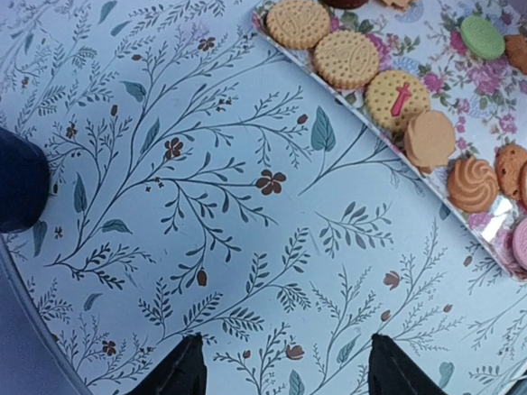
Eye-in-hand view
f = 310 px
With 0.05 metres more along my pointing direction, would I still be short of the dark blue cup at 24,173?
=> yes
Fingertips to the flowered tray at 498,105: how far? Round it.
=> 24 centimetres
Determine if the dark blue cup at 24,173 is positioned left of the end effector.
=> yes
